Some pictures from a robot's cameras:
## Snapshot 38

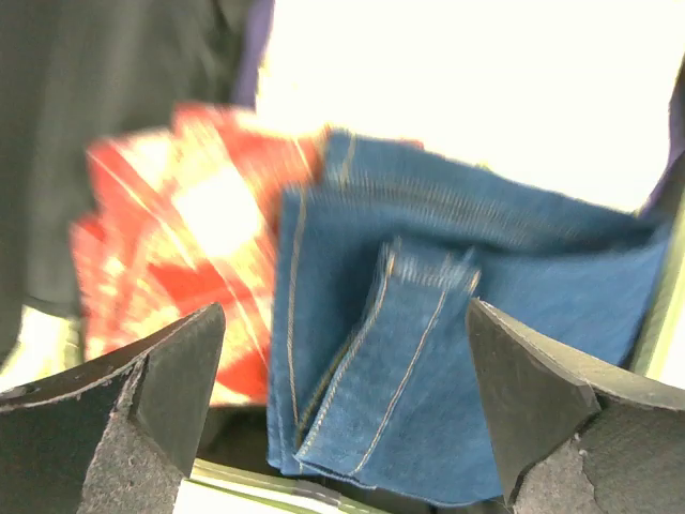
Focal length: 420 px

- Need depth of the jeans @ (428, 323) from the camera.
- ~24.4 cm
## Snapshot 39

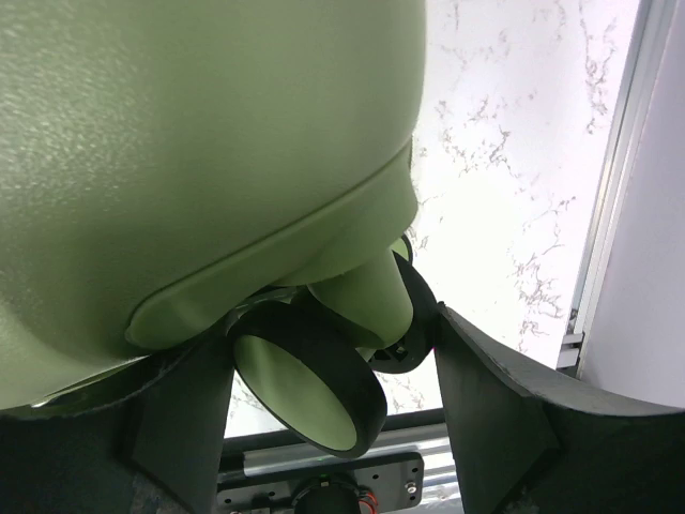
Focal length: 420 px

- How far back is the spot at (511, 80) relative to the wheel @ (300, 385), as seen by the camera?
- ~17.4 cm
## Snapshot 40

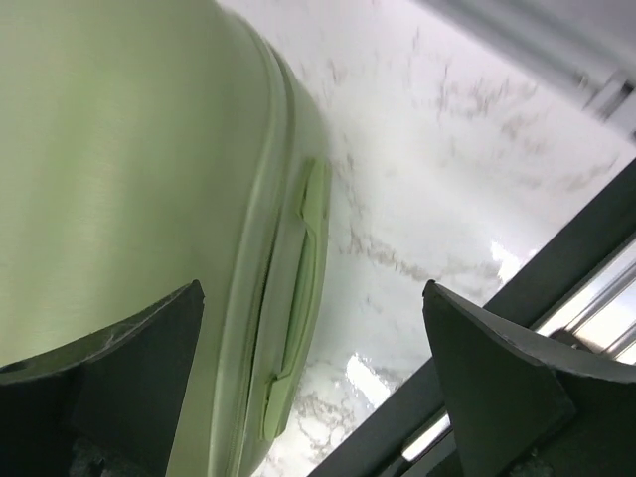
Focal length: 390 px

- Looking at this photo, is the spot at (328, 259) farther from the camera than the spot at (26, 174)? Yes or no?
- yes
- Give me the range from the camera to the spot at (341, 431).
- ~36.0 cm
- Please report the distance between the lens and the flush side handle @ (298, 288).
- ~32.1 cm
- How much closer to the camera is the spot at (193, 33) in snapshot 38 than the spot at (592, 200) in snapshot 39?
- 4.8 cm
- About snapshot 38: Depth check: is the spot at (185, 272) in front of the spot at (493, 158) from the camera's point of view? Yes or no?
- yes
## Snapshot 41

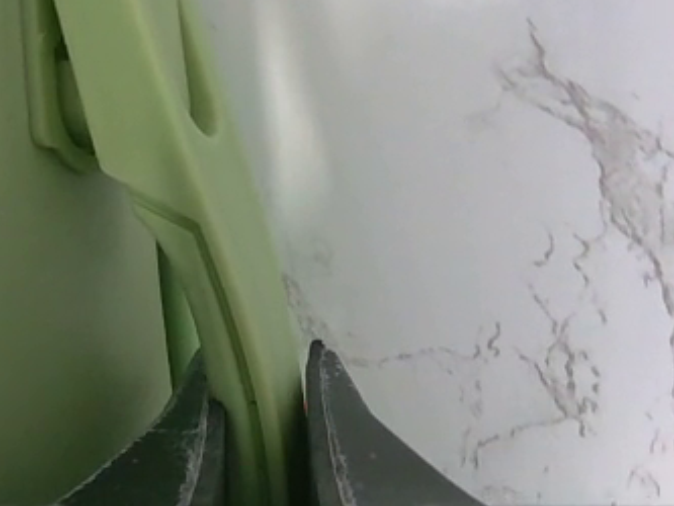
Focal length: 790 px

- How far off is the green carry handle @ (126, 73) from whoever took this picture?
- ~10.4 cm
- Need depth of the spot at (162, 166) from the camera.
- ~10.6 cm
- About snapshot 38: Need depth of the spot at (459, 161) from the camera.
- ~26.9 cm
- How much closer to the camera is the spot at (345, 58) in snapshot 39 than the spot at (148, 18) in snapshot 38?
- 21.7 cm
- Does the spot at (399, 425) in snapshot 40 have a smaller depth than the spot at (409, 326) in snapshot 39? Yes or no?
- no
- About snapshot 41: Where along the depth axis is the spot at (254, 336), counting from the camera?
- ~11.2 cm
